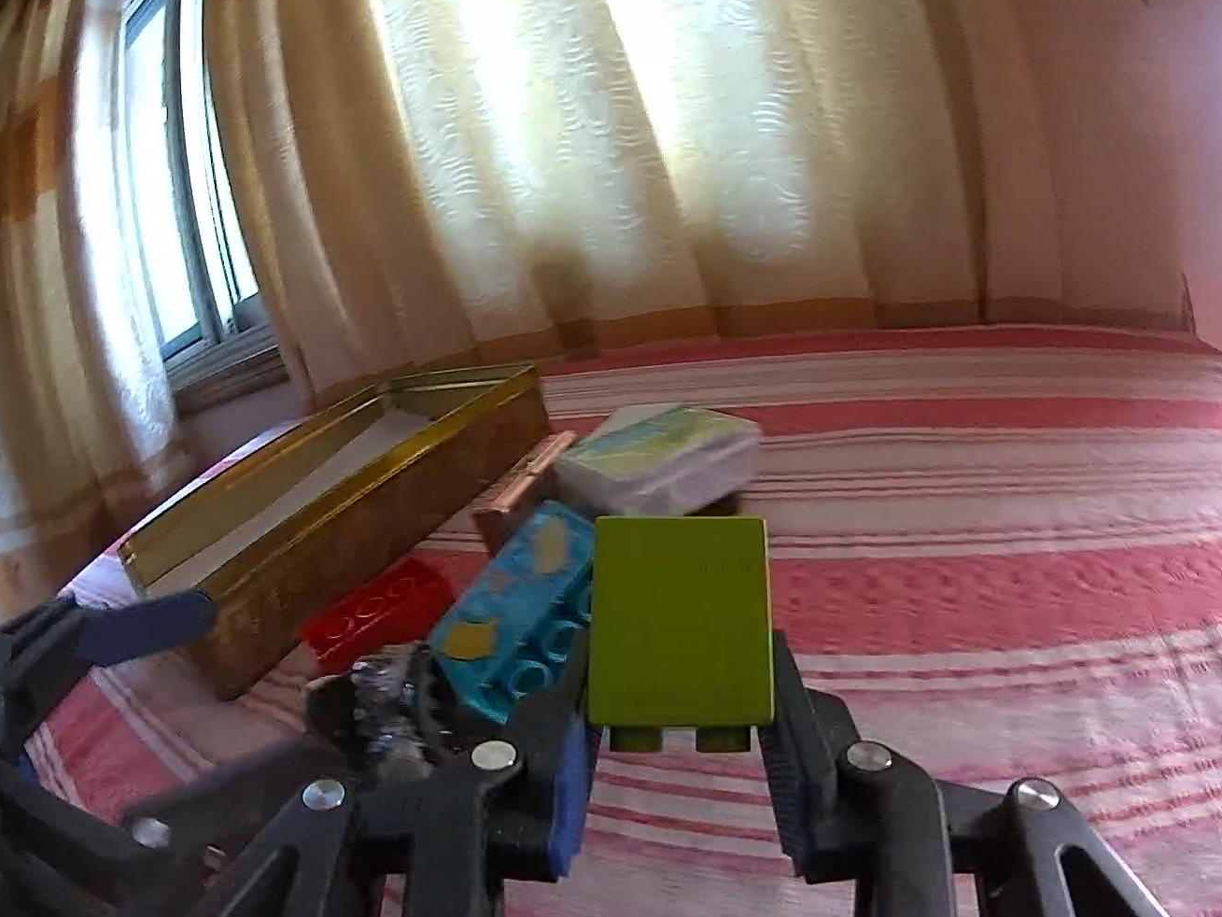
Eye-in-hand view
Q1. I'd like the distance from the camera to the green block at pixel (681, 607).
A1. 96 millimetres

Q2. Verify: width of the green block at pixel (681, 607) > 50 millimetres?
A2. no

